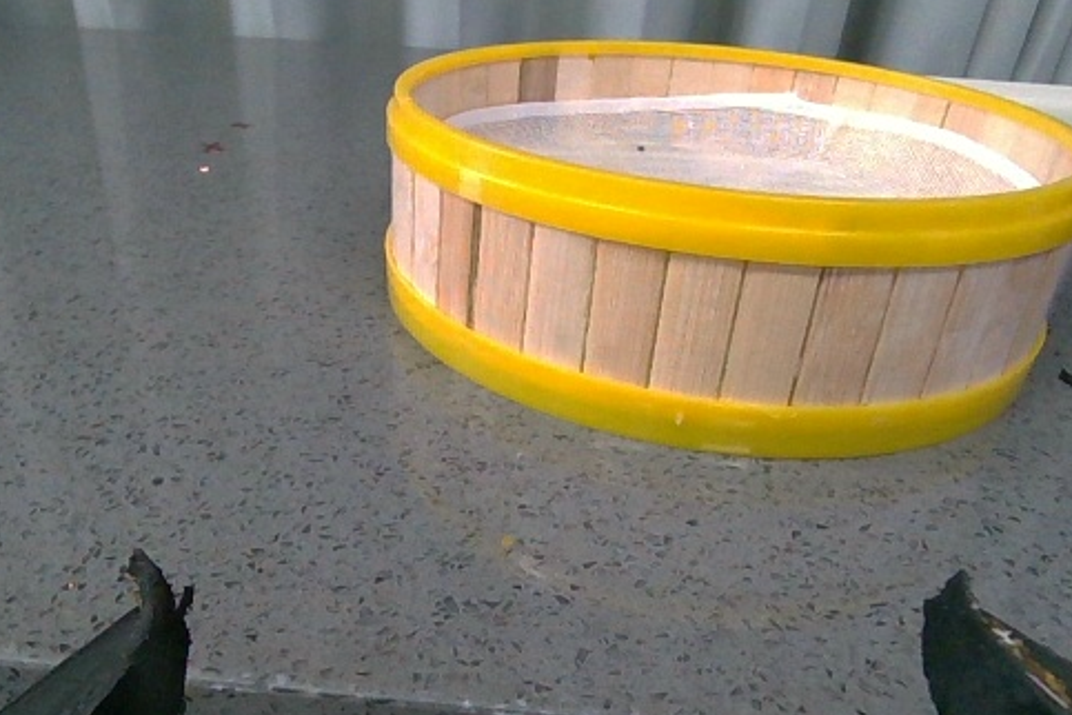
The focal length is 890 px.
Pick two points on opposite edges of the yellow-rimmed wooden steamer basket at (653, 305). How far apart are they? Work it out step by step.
True span ≈ 18.6 cm
Opposite edges: (395, 210), (1056, 288)
Apparent span = sqrt((1056 - 395)^2 + (288 - 210)^2) = 666 px
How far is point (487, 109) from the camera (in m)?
0.36
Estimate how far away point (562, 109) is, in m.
0.38
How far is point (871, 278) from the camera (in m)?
0.20
